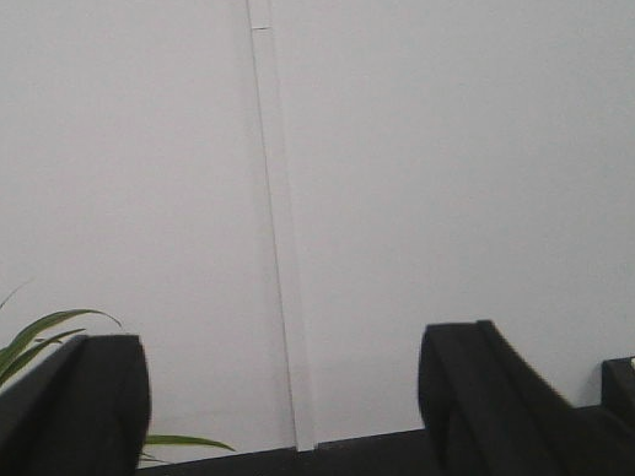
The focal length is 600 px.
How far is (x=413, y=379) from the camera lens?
0.879 m

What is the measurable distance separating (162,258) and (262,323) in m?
0.161

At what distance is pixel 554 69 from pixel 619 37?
0.094m

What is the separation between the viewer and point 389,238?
0.829 meters

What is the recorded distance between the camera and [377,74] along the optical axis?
77.8 cm

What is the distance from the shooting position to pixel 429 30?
2.545ft

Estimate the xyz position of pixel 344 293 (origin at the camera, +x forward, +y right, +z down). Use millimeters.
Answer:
(836, 37, 77)

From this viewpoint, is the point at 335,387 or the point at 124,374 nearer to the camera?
the point at 124,374

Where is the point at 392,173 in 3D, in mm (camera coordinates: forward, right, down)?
(810, 99, -86)

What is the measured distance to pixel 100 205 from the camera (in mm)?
760

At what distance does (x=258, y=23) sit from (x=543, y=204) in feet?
1.485

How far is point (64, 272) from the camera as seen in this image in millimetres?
772

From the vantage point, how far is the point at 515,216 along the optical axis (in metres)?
0.849

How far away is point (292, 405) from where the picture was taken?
2.807 feet

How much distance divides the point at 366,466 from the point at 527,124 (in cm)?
50.1

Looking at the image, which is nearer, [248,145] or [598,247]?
[248,145]

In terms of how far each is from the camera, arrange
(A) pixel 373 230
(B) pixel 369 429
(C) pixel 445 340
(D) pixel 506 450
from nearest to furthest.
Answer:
(D) pixel 506 450 → (C) pixel 445 340 → (A) pixel 373 230 → (B) pixel 369 429

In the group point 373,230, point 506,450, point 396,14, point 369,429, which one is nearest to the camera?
point 506,450

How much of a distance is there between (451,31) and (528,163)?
207mm

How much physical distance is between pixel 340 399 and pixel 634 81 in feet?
1.920

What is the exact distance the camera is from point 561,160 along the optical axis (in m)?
0.842

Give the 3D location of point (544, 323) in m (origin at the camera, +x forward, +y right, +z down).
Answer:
(0.891, 0.321, 0.120)

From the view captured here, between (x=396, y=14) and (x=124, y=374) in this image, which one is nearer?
(x=124, y=374)
